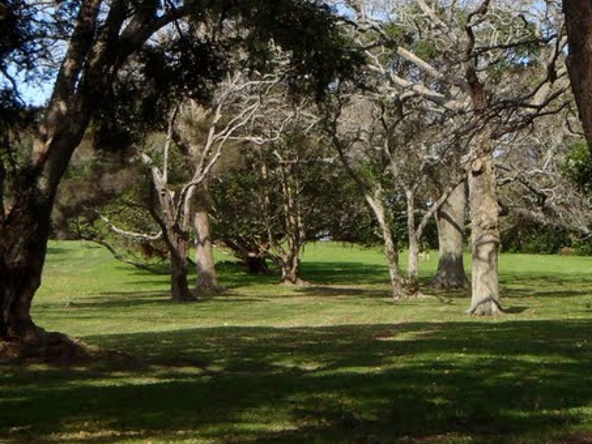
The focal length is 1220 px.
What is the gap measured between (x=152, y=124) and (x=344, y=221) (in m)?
31.1

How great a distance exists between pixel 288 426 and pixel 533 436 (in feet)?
7.58

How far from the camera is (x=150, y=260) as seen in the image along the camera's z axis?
172ft

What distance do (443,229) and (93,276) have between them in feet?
58.8

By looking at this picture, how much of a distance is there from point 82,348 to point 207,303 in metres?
18.0

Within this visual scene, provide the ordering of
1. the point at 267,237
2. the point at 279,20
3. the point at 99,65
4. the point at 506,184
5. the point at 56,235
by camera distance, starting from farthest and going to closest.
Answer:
the point at 56,235 → the point at 267,237 → the point at 506,184 → the point at 99,65 → the point at 279,20

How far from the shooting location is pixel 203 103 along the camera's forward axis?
1400 centimetres

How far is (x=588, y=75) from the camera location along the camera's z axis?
8.94 meters

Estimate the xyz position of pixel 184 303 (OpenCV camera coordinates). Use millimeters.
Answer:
(-3189, 2365, 35816)

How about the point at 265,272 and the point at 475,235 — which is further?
the point at 265,272

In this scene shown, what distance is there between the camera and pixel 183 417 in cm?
1196

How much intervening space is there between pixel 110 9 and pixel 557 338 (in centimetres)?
986

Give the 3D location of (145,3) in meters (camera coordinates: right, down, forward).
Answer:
(-1.34, -1.97, 11.09)

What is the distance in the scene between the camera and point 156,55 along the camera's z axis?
44.7 feet

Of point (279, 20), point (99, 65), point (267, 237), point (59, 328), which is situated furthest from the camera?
point (267, 237)

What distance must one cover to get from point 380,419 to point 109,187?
105 ft

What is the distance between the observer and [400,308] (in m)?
31.7

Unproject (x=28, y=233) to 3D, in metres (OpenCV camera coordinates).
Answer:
(-3.59, 0.15, 16.84)

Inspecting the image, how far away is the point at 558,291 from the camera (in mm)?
40666

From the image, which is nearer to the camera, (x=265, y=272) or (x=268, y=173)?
(x=268, y=173)

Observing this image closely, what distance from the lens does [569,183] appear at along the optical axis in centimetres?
3620

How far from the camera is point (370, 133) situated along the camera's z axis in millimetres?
35651
